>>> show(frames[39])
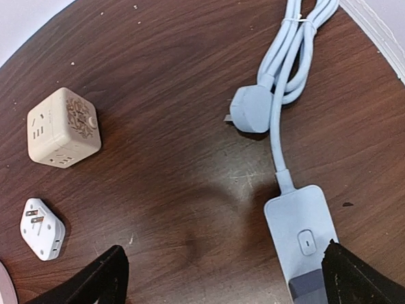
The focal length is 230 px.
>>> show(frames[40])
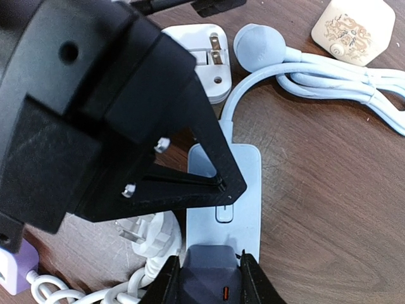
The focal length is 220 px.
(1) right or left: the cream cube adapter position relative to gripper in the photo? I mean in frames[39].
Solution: left
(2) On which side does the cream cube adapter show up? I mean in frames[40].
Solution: right
